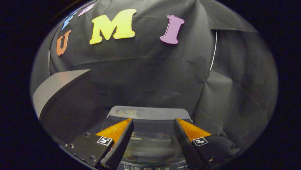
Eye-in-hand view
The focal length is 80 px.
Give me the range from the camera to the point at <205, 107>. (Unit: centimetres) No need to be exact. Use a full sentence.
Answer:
The range from the camera to the point at <205, 107> is 47 cm.
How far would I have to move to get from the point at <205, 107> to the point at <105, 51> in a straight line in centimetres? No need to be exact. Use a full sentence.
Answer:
The point at <205, 107> and the point at <105, 51> sit about 72 cm from each other.
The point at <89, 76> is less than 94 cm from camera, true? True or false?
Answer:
true
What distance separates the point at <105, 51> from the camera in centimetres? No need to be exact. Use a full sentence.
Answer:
Along the camera's viewing axis, the point at <105, 51> is 34 cm out.
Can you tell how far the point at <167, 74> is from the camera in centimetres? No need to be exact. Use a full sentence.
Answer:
The distance from the camera to the point at <167, 74> is 44 cm.
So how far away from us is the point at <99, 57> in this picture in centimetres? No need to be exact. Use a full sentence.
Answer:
In this image, the depth of the point at <99, 57> is roughly 36 cm.
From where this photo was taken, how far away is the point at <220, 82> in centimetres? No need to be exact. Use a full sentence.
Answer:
Along the camera's viewing axis, the point at <220, 82> is 38 cm out.
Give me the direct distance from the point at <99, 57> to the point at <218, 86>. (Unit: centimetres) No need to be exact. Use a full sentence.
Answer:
The point at <218, 86> lies at a distance from the point at <99, 57> of about 71 cm.
